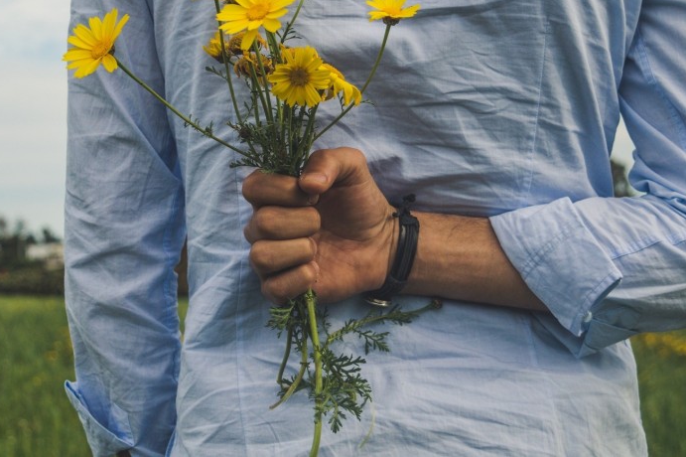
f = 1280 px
Give the 3D distance separating the yellow flower seen at (x=257, y=5) and the black leather bracelet seen at (x=399, y=256). Roughly is fine.
I'd say 22 centimeters.

What's the range from the camera to the yellow flower seen at (x=257, y=5)? Roughly is fine.
It's about 82 centimeters away.

Distance of the black leather bracelet from the lens? Roughly is fine.
It's about 92 centimeters away.

